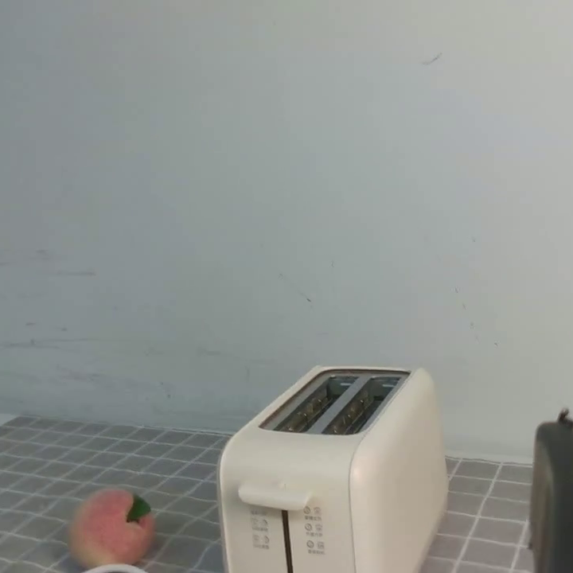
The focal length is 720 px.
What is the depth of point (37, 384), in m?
1.147
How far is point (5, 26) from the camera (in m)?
0.976
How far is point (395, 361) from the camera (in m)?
0.882
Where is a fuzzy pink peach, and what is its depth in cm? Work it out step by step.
Pixel: (109, 539)
Endpoints: (69, 528), (153, 528)
Apparent size = 153 - 69 = 84 px
Real size ≈ 7.7 cm
Depth = focal length × real size / apparent size = 720 × 7.7 / 84 = 66.0 cm
